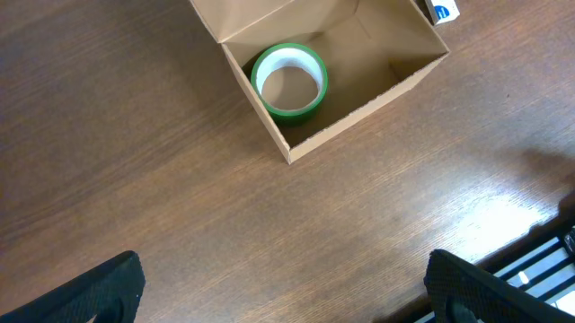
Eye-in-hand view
Query: Range to the spot at 174,36?
Result: approx. 0.404 m
Query: What depth does the camera see the spot at 395,13 at?
Result: approx. 0.324 m
Query: i need the depth for the spot at 108,100
Result: approx. 0.395 m
